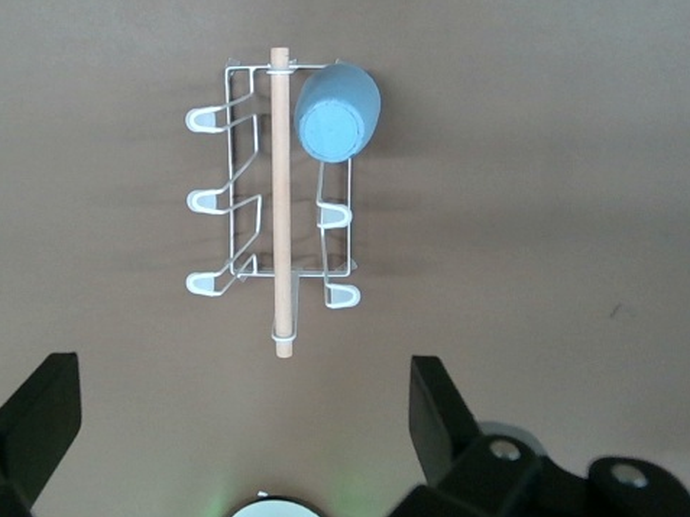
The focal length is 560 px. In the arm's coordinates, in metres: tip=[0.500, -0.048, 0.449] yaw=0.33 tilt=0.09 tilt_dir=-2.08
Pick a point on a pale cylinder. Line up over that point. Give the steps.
Pale cylinder: pixel (279, 54)
Where the gripper would land: (291, 202)
Error right in the image: about -0.006 m
Error up in the image: about 0.114 m
Image right, in the arm's axes = (cos(yaw), sin(yaw)) = (cos(0.33), sin(0.33)) = (0.946, 0.324)
Image up, in the arm's axes = (-sin(yaw), cos(yaw)) = (-0.324, 0.946)
Move = error right * image right + error up * image up = -0.006 * (0.946, 0.324) + 0.114 * (-0.324, 0.946) = (-0.043, 0.106) m
Target = tip + move = (0.500, -0.048) + (-0.043, 0.106) = (0.457, 0.058) m
Length of the move = sqrt((-0.043)^2 + 0.106^2) = 0.114 m
Already lined up (within 0.02 m)? 0.114 >= 0.02, so no
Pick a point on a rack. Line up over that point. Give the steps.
Rack: pixel (240, 203)
Where the gripper would land: (291, 202)
Error right in the image: about -0.063 m
Error up in the image: about -0.031 m
Image right, in the arm's axes = (cos(yaw), sin(yaw)) = (cos(0.33), sin(0.33)) = (0.946, 0.324)
Image up, in the arm's axes = (-sin(yaw), cos(yaw)) = (-0.324, 0.946)
Move = error right * image right + error up * image up = -0.063 * (0.946, 0.324) + (-0.031) * (-0.324, 0.946) = (-0.050, -0.050) m
Target = tip + move = (0.500, -0.048) + (-0.050, -0.050) = (0.450, -0.098) m
Length of the move = sqrt((-0.050)^2 + (-0.050)^2) = 0.071 m
Already lined up (within 0.02 m)? 0.071 >= 0.02, so no
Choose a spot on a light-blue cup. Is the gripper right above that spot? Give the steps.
Light-blue cup: pixel (337, 112)
Where the gripper would land: (291, 202)
Error right in the image: about 0.038 m
Error up in the image: about 0.070 m
Image right, in the arm's axes = (cos(yaw), sin(yaw)) = (cos(0.33), sin(0.33)) = (0.946, 0.324)
Image up, in the arm's axes = (-sin(yaw), cos(yaw)) = (-0.324, 0.946)
Move = error right * image right + error up * image up = 0.038 * (0.946, 0.324) + 0.070 * (-0.324, 0.946) = (0.013, 0.079) m
Target = tip + move = (0.500, -0.048) + (0.013, 0.079) = (0.513, 0.031) m
Length of the move = sqrt(0.013^2 + 0.079^2) = 0.080 m
Lined up (within 0.02 m)? 0.080 >= 0.02, so no
